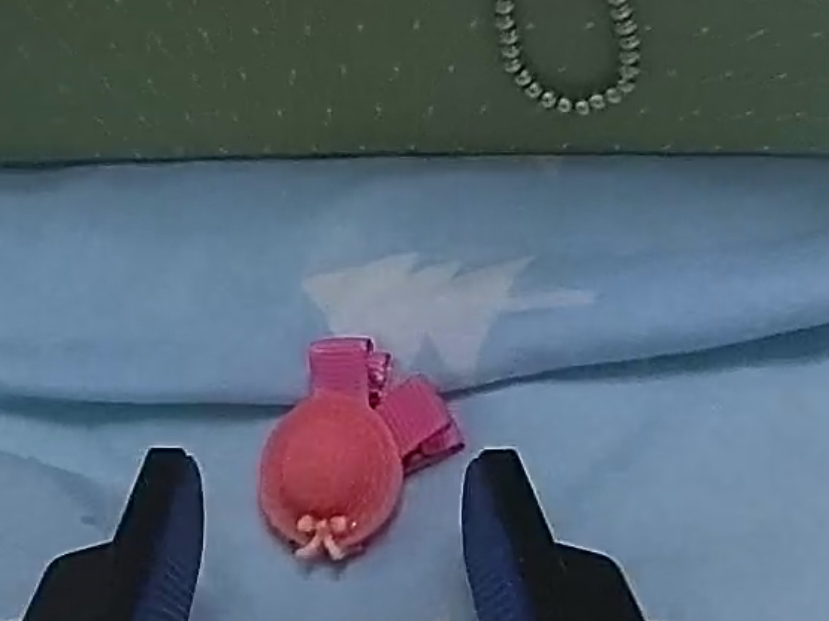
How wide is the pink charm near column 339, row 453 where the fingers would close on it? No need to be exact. I'd estimate 3 cm.
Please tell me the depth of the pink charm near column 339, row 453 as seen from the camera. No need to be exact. The camera is 14 cm from the pink charm near column 339, row 453.
